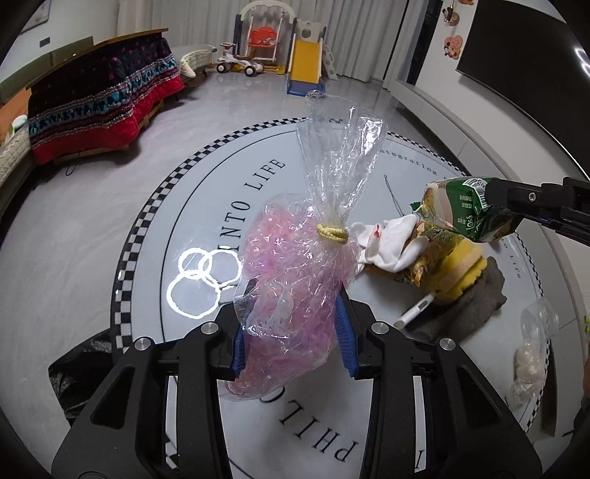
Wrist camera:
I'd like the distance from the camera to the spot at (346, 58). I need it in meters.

It's 2.581 meters away.

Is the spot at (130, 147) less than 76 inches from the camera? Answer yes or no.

yes

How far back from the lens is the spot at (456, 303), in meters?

0.202 meters or so.

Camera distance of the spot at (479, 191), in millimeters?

The spot at (479, 191) sits about 114 millimeters away.

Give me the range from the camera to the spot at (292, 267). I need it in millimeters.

Roughly 96 millimeters from the viewpoint.

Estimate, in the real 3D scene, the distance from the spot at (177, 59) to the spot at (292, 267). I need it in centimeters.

My estimate is 192.0 centimeters.

